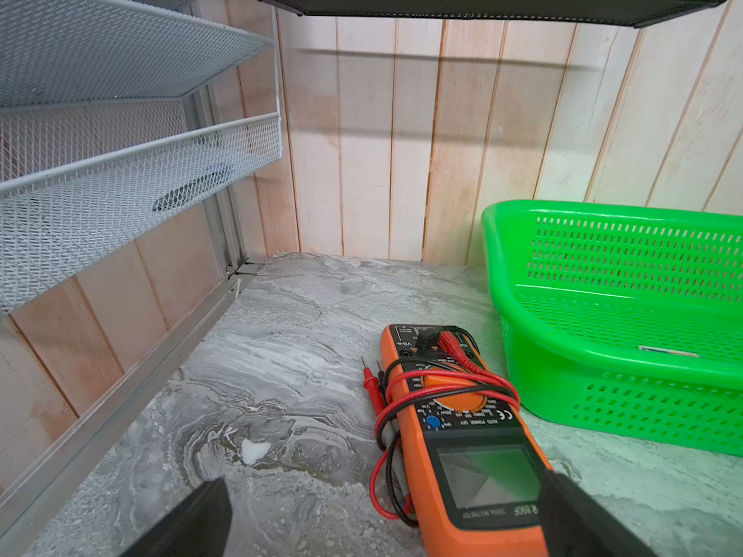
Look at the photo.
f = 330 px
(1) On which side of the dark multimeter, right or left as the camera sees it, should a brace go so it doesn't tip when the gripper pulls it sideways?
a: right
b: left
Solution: b
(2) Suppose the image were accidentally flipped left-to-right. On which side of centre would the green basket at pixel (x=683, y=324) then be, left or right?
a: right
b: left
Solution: b
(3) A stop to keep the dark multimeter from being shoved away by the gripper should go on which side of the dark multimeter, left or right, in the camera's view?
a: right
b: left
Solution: a
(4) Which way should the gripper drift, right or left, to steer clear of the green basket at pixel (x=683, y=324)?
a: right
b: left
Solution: b
